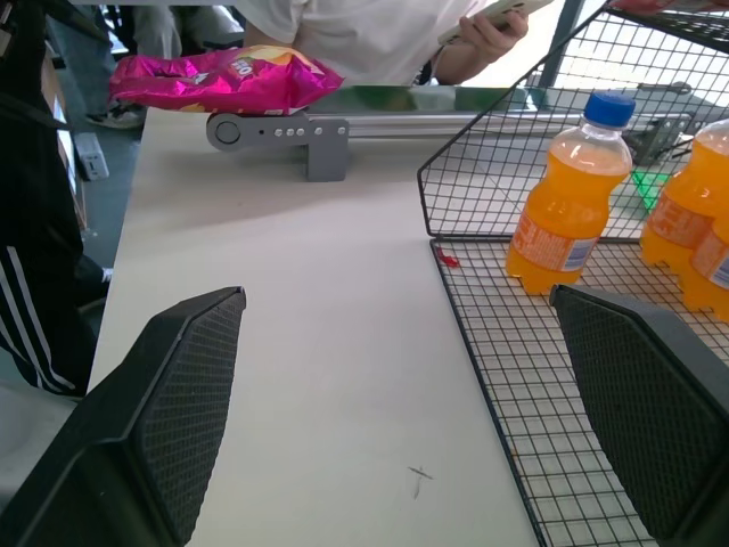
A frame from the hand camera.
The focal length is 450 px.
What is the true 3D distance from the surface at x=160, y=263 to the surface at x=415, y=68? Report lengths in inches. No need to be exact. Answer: 27 in
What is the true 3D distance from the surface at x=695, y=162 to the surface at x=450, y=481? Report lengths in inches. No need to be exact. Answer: 13 in
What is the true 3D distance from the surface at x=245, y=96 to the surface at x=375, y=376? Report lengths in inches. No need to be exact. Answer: 11 in
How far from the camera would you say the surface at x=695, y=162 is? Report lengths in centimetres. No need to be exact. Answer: 37 cm
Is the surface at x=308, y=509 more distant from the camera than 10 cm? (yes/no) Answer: yes
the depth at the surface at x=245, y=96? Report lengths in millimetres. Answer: 401 mm
